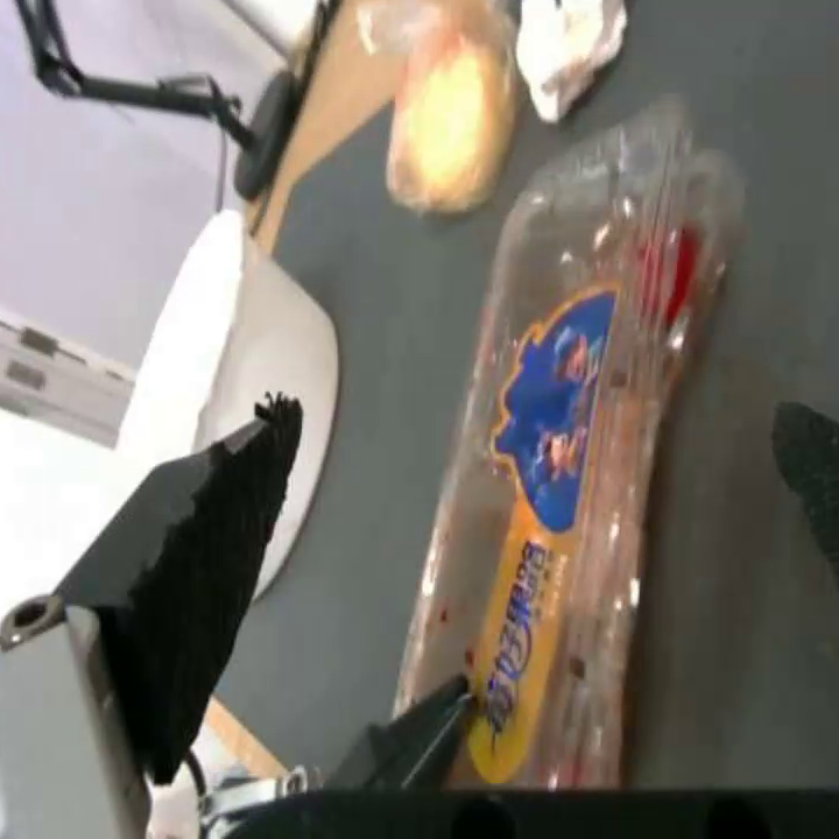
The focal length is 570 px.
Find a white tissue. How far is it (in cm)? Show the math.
Location: (566, 36)
Opposite edges: (517, 61), (610, 61)
Span in the image = 610 - 517 = 93 px
Actual span ~ 4.9 cm
Distance = focal length * actual span / span in the image = 570 * 4.9 / 93 = 30.0 cm
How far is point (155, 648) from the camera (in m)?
0.07
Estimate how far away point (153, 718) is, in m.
0.07
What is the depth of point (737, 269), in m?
0.21
